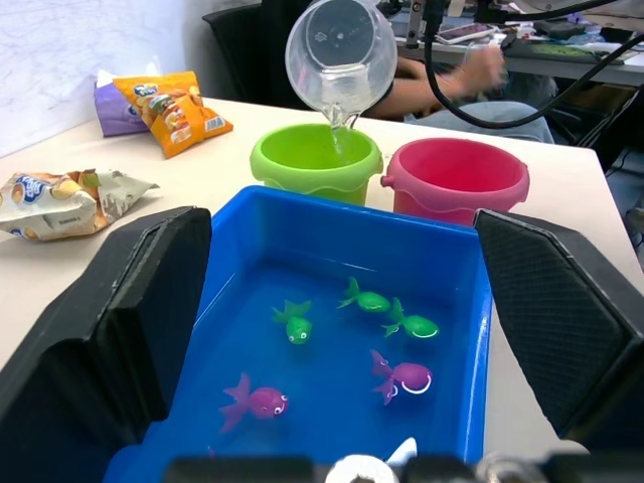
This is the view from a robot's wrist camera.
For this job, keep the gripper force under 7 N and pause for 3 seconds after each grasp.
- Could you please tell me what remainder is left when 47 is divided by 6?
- Dividing 47 by 6 leaves a remainder of 5.
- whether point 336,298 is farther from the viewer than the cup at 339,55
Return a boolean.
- False
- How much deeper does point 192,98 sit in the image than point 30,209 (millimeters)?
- 240 mm
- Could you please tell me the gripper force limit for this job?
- 7 N
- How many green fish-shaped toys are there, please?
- Three
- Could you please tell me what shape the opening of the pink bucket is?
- Round
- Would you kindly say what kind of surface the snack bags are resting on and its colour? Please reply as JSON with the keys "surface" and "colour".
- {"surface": "table", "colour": "off-white"}
